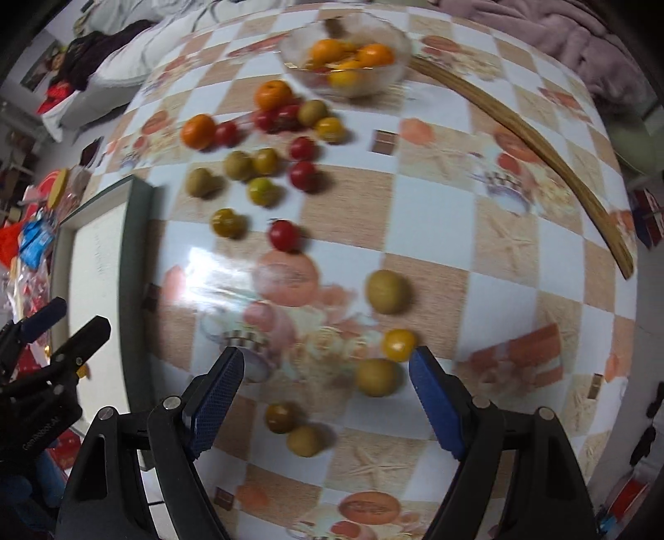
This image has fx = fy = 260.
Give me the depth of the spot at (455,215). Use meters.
0.168 m.

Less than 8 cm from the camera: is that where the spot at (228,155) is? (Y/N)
N.

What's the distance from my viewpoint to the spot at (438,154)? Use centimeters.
17.5 cm.

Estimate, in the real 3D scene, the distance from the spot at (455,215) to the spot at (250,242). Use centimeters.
15.8 cm.

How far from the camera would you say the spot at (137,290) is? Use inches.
7.7 in.

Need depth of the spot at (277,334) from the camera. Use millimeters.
178 mm.

